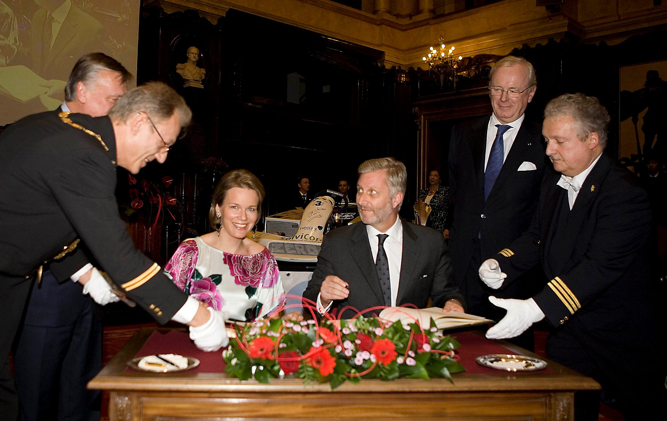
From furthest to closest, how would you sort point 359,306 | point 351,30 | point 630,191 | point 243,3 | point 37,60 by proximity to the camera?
point 351,30 → point 243,3 → point 37,60 → point 359,306 → point 630,191

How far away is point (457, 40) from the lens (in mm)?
10000

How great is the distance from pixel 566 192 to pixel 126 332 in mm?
4028

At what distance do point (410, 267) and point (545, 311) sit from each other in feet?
2.13

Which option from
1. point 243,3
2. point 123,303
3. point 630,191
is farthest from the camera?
point 243,3

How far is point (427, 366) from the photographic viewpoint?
147cm

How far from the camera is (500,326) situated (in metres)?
1.84

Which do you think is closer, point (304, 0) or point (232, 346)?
point (232, 346)

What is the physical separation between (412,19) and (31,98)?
717 centimetres

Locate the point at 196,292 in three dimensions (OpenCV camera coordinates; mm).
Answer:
(-630, 375, 2434)

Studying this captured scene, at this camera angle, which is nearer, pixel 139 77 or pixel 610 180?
pixel 610 180

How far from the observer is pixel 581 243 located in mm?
2059

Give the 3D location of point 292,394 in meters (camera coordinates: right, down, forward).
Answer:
(-0.11, 0.48, 1.39)

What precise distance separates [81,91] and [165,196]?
134 inches

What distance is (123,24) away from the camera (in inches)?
280

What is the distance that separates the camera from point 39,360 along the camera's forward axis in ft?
6.86

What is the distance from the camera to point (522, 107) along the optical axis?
269 centimetres

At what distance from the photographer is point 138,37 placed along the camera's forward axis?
7301 mm

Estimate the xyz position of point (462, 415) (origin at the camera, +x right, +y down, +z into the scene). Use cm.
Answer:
(35, 56, 145)

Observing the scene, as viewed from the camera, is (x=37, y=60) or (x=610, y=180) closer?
(x=610, y=180)

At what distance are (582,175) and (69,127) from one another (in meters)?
1.87

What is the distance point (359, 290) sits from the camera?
92.1 inches

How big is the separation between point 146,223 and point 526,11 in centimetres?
723
